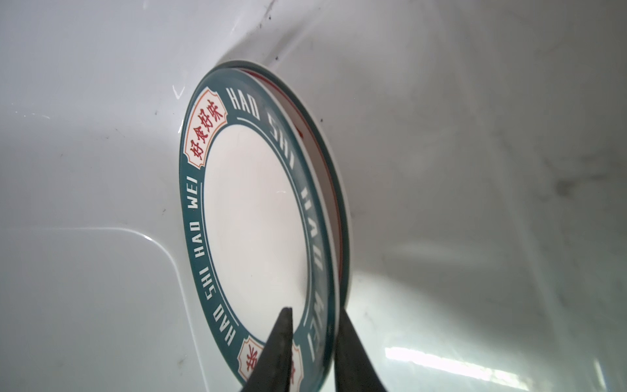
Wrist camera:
Fingertips: closer than 3 centimetres to the dark lettered plate near (254, 220)? (yes/no)
No
